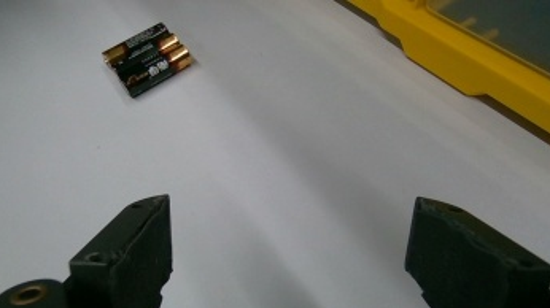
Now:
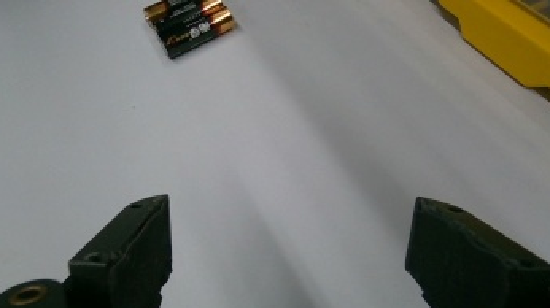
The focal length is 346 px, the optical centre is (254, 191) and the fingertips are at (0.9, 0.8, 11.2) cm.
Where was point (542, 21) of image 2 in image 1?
[472, 36]
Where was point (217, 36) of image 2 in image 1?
[176, 73]
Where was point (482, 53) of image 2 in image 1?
[425, 68]
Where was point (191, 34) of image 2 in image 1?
[150, 72]
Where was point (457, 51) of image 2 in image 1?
[402, 68]
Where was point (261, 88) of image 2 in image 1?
[223, 118]
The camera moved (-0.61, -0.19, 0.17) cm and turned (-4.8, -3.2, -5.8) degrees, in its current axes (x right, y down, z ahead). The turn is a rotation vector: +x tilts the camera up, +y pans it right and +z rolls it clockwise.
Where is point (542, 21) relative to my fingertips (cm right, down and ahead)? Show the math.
Same point in image 1: (472, 36)
Lens distortion: small
Without the rotation = (472, 36) rotated by (4.8, 3.2, 5.8) degrees = (527, 19)
Parallax in x = 527 - 542 = -15 px
Pixels from centre = 527 - 254 = 273 px
Depth = (focal length * move right - pixels from centre * move ahead) / parallax = (346 * (-0.61) - 273 * 0.17) / (-15) = (-211.06 - 46.41) / (-15) = -257.47 / (-15) = 17.2 cm
Right of the camera = (x - centre x) * depth / focal length = (542 - 254) * 17.2 / 346 = 14.3 cm
Down from the camera = (y - centre y) * depth / focal length = (21 - 191) * 17.2 / 346 = -8.5 cm
Offset = (right, down, depth) - fingertips = (14.3, -8.5, 17.2) - (0.9, 0.8, 11.2) = (13.4, -9.3, 6.0) cm
Would closing now pinch that exact spot? no
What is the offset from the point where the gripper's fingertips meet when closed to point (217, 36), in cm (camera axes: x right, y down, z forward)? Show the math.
Same point in image 1: (176, 73)
Lens distortion: small
Without the rotation = (176, 73) rotated by (4.8, 3.2, 5.8) degrees = (208, 34)
Parallax in x = 208 - 217 = -9 px, too small to triangulate
Depth ~ 23.4 cm
Right of the camera = (x - centre x) * depth / focal length = (217 - 254) * 23.4 / 346 = -2.5 cm
Down from the camera = (y - centre y) * depth / focal length = (36 - 191) * 23.4 / 346 = -10.5 cm
Offset = (right, down, depth) - fingertips = (-2.5, -10.5, 23.4) - (0.9, 0.8, 11.2) = (-3.4, -11.3, 12.2) cm
Would closing now pinch that exact spot? no
